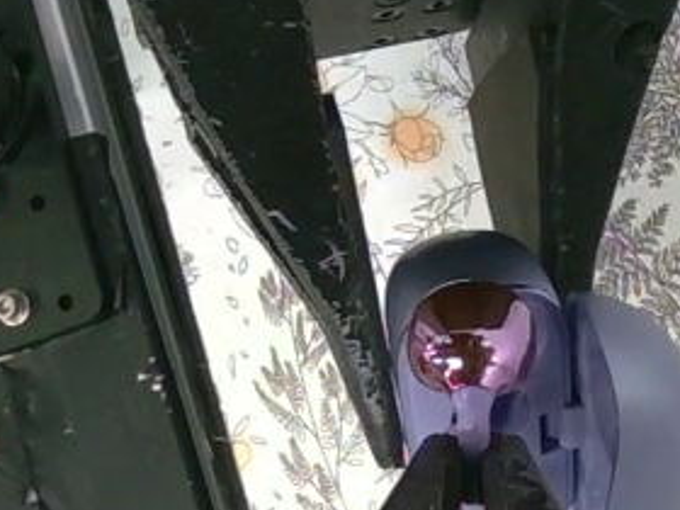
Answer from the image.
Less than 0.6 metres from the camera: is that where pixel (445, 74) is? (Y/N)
Y
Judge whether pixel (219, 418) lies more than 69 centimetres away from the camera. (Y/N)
N
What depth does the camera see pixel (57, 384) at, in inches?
16.4
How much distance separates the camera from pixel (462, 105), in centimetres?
38.6
